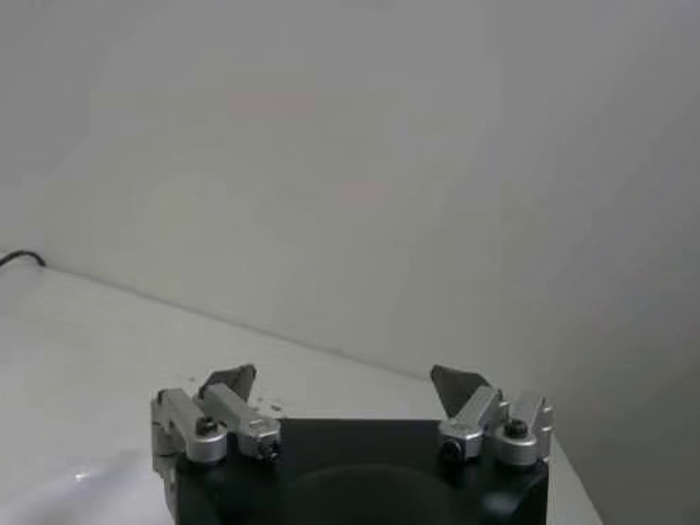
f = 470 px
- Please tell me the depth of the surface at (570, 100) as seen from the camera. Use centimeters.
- It's 48.1 cm away.
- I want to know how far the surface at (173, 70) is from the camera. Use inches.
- 20.9 in from the camera.
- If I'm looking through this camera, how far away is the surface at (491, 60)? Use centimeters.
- It's about 48.2 cm away.
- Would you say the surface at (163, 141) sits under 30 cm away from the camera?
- No.
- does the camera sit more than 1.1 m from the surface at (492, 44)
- No.
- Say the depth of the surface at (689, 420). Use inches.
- It's 21.3 in away.
